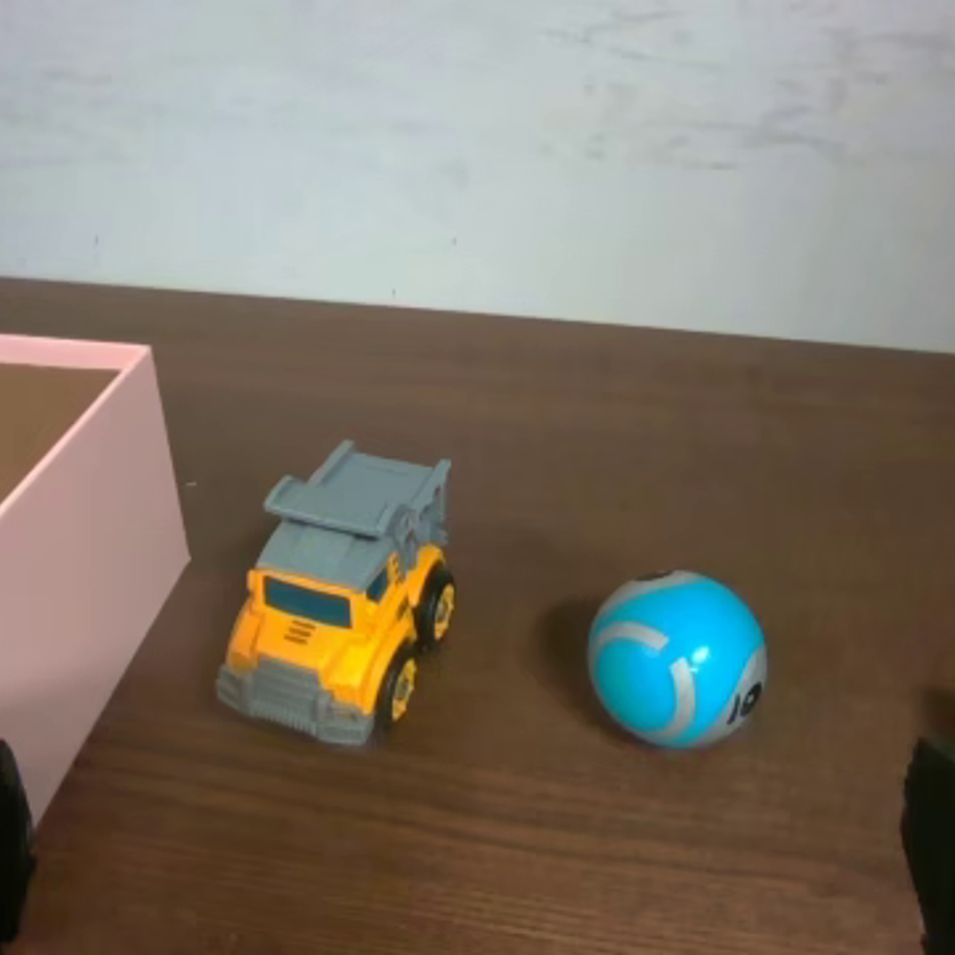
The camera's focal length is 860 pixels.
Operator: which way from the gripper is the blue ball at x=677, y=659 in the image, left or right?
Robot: right
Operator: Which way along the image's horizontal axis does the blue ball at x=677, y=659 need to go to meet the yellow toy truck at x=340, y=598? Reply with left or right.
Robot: left
